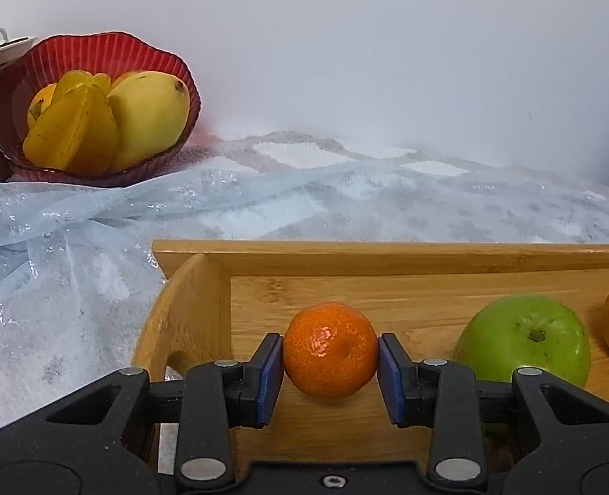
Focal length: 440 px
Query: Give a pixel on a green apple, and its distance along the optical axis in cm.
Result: (523, 340), 14.5 cm
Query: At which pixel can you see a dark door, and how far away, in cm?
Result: No dark door visible.
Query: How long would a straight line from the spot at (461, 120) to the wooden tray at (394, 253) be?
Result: 41.0 cm.
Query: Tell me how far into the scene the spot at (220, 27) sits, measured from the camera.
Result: 47.9 cm.
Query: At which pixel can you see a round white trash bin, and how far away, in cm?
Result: Round white trash bin not visible.
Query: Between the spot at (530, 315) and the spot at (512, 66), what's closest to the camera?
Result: The spot at (530, 315).
